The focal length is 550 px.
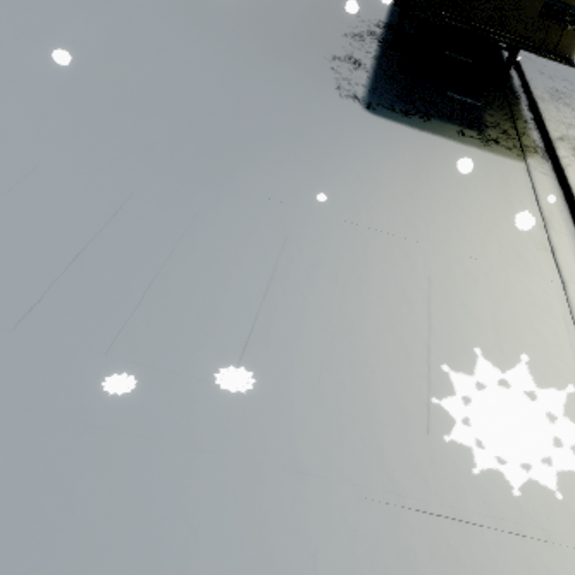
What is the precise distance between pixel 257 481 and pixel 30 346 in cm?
169

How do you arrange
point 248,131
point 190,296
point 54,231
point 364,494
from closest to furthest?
point 364,494
point 190,296
point 54,231
point 248,131

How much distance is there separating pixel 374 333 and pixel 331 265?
0.86 meters

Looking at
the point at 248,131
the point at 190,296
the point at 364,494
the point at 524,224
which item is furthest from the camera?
the point at 248,131

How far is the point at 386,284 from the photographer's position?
16.2 feet

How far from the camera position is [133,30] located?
832 cm

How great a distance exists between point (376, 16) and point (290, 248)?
30.4 ft

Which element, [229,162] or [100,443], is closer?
[100,443]

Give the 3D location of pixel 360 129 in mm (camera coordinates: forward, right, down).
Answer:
(7395, 1023, -2102)

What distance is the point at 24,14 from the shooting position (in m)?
7.87

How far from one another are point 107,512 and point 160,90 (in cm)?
536

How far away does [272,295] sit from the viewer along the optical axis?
15.0 ft

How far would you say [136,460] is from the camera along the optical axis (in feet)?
10.7

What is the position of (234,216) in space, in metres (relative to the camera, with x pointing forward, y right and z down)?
(5.30, -0.45, -0.66)

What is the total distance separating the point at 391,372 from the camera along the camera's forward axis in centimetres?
411

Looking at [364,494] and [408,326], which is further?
[408,326]

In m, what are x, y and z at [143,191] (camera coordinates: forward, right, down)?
(5.32, -1.25, -0.86)

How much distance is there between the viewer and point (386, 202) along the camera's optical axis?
607 centimetres

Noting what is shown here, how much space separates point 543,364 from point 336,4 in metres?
10.3

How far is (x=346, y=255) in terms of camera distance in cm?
516

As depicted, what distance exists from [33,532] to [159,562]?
62 cm

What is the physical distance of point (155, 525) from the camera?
118 inches
